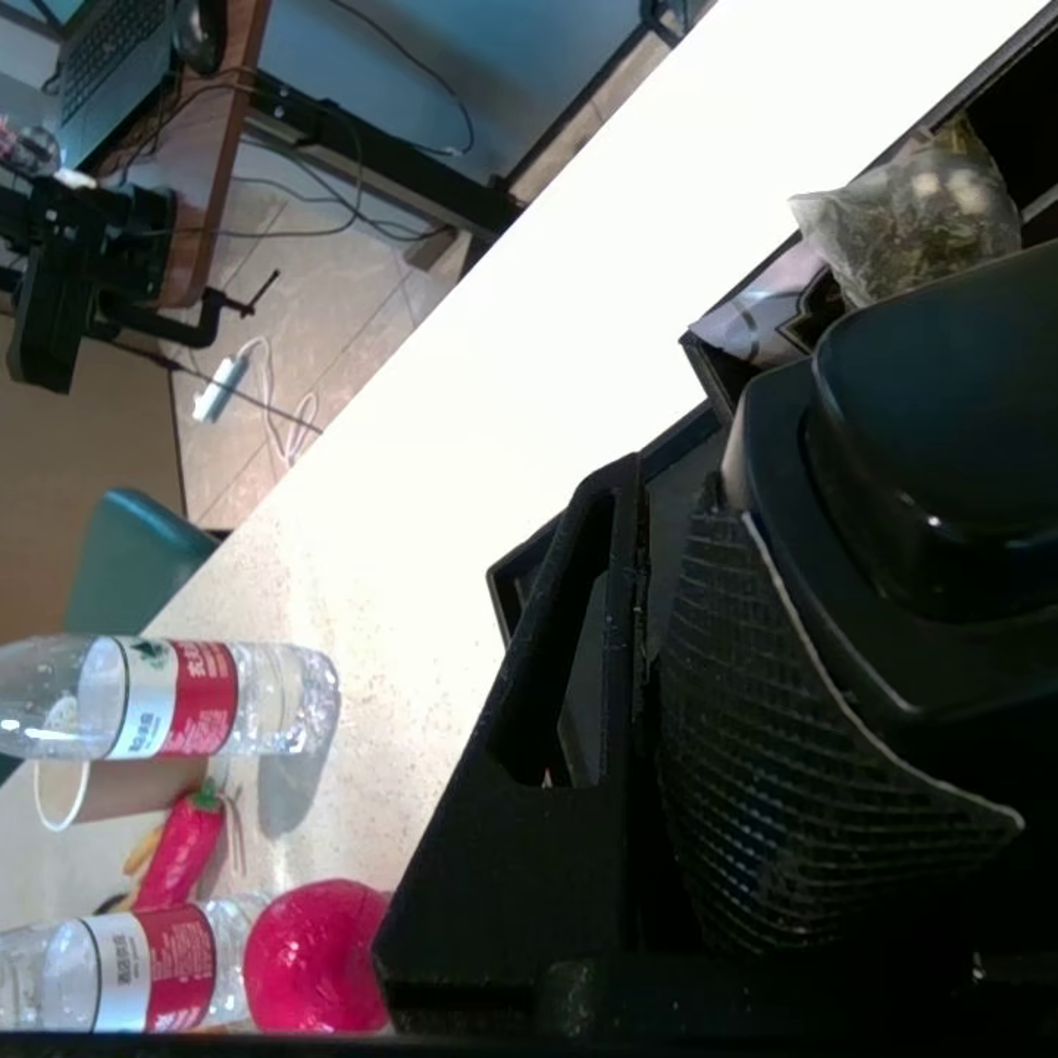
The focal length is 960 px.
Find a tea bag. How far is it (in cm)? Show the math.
Pixel: (905, 221)
Edge pixels: (824, 259), (1003, 181)
Size in the image = sqrt((1003 - 824)**2 + (259 - 181)**2) = 195 px
Physical size ~ 4.8 cm
Distance = focal length * physical size / size in the image = 960 * 4.8 / 195 = 23.6 cm
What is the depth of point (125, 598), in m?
1.413
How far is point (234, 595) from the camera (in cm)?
67.1
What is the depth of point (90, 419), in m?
2.708
